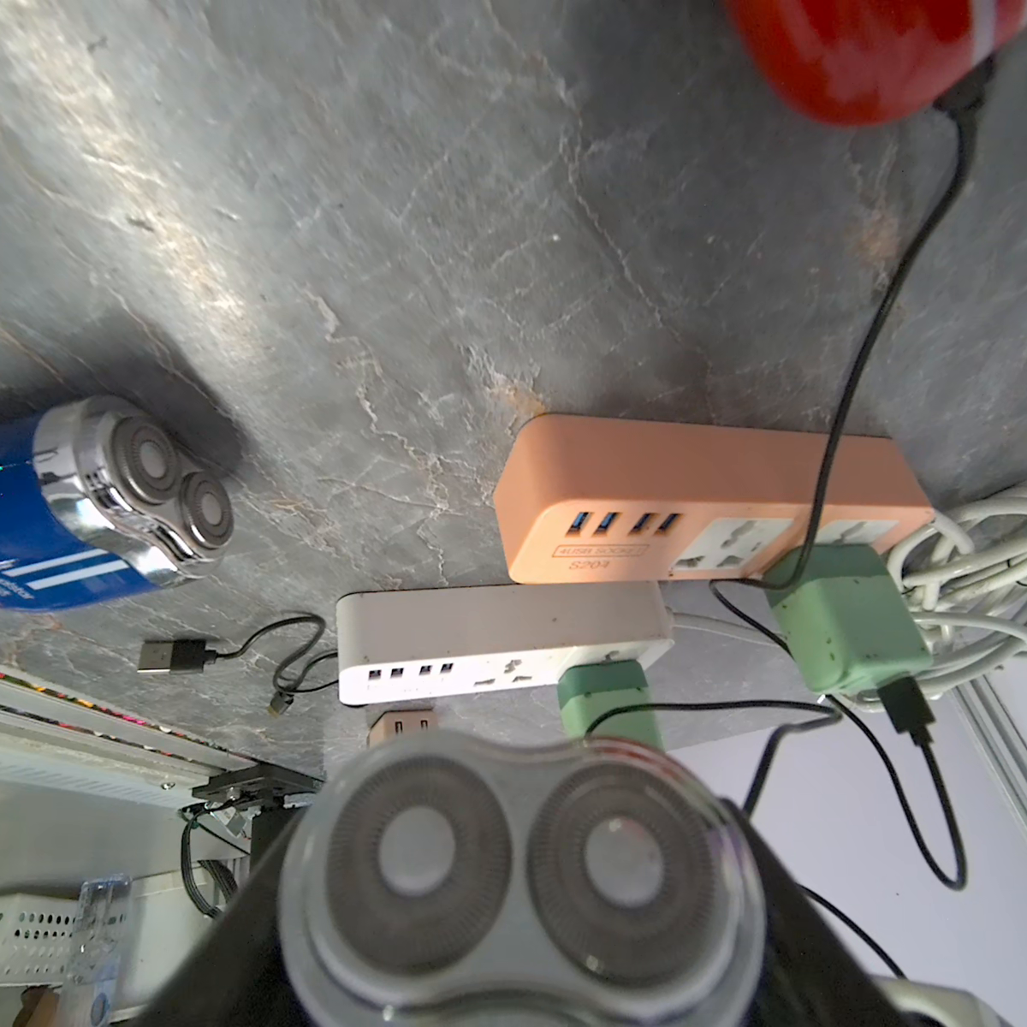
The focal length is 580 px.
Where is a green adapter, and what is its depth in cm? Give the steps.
Position in the image: (849, 629)
Endpoints: (788, 645), (900, 594)
Size in pixels = sqrt((900 - 788)^2 + (645 - 594)^2) = 123 px
Real size: about 4.4 cm
Depth = focal length * real size / size in pixels = 580 * 4.4 / 123 = 20.7 cm
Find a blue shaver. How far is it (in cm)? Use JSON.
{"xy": [56, 511], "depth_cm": 13.0}
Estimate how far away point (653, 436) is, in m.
0.19
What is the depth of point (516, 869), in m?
0.06
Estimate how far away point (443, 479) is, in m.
0.20
